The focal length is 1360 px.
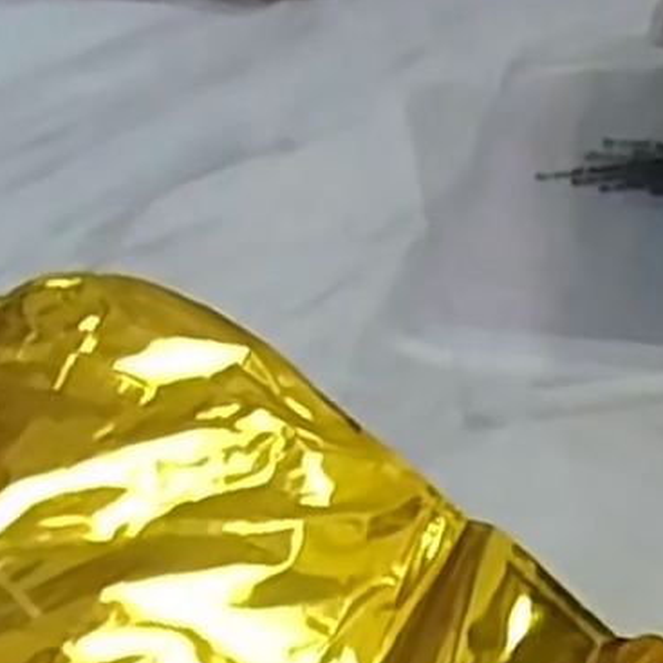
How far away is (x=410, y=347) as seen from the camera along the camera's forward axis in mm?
426

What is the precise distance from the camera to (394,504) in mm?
369

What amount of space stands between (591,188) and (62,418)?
206 millimetres

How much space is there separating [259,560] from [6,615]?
6.7cm

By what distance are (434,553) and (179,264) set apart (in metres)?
0.170

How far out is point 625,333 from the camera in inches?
16.60

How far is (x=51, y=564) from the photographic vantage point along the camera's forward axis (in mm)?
364

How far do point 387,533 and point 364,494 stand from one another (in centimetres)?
1.7

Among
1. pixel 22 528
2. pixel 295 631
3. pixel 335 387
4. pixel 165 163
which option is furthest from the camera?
pixel 165 163

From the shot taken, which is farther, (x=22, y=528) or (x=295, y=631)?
(x=22, y=528)

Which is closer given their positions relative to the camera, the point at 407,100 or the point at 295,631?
the point at 295,631

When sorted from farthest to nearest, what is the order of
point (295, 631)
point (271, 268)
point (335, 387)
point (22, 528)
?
point (271, 268)
point (335, 387)
point (22, 528)
point (295, 631)

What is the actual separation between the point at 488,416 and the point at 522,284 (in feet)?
0.219

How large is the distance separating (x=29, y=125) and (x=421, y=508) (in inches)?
11.07

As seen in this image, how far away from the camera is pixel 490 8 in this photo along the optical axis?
0.618m

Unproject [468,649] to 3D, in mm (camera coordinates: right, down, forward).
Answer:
(33, 76, 323)

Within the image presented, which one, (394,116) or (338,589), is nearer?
(338,589)

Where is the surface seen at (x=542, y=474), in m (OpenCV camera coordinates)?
(0.059, 0.040, 0.379)

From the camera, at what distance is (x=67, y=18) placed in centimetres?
65.1

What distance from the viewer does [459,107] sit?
0.552 meters

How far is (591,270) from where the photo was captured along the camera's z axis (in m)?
0.448

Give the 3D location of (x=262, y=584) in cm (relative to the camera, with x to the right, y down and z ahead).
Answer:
(-1.8, 6.5, 35.2)

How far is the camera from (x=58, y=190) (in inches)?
20.58
